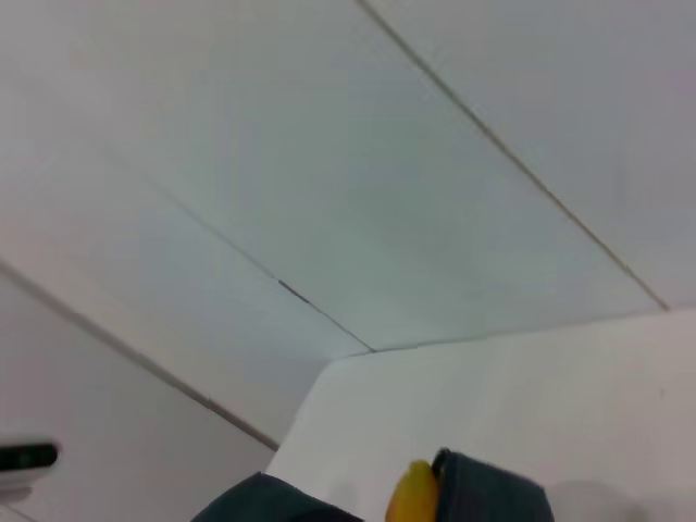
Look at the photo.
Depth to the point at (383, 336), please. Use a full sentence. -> From the viewpoint of this photo, the point at (383, 336) is 73.5 cm away.
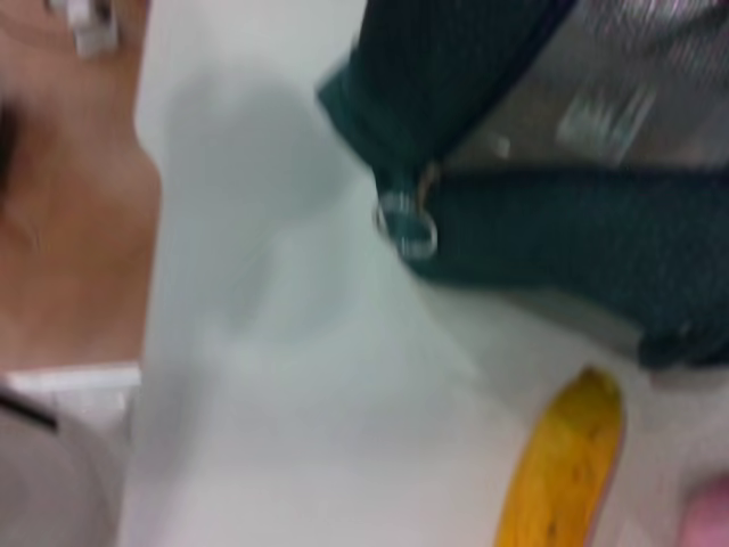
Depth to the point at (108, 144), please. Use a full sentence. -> From the viewpoint of this photo, the point at (108, 144) is 143.8 cm away.
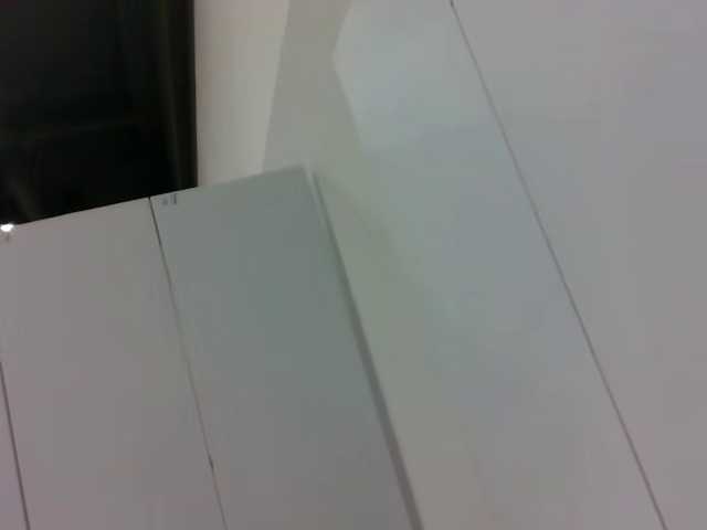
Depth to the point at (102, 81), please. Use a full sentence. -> From the viewpoint of this photo, the point at (102, 81) is 385.9 cm away.
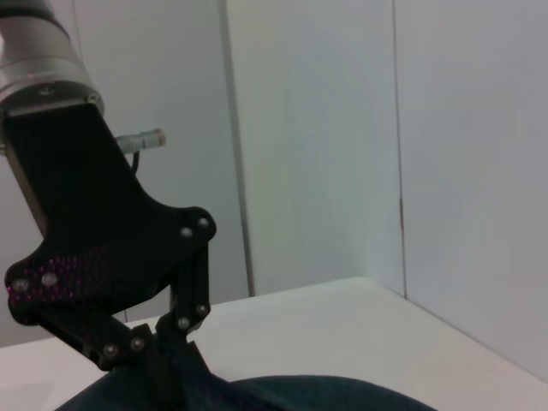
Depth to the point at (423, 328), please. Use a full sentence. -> From the viewpoint of this photo, the point at (423, 328) is 65.7 cm away.
